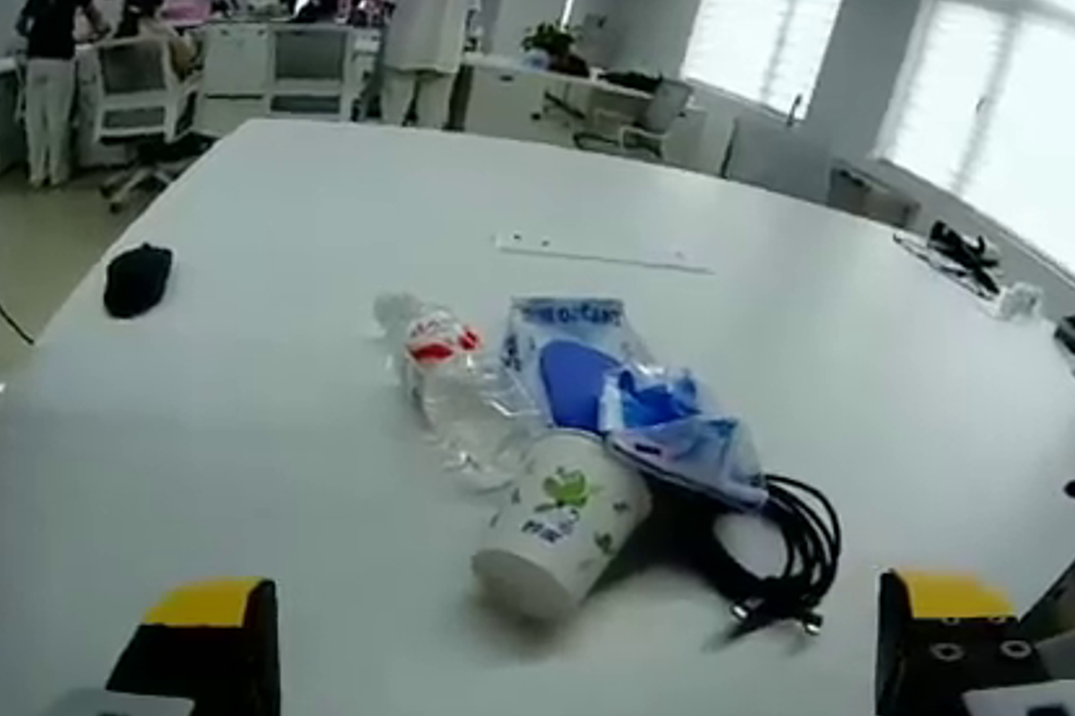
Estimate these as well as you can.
**Question:** After turning the printed photo 360 degrees, which side of the mouse is the white paper cup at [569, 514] on, left or right?
**Answer:** right

**Question:** From the camera's view, which way should the mouse be slid if it is meant to get closer to the white paper cup sideways: right or left?
**Answer:** right

**Question:** Cutting away the image from the bottom up, is the white paper cup gone before the mouse?
**Answer:** yes

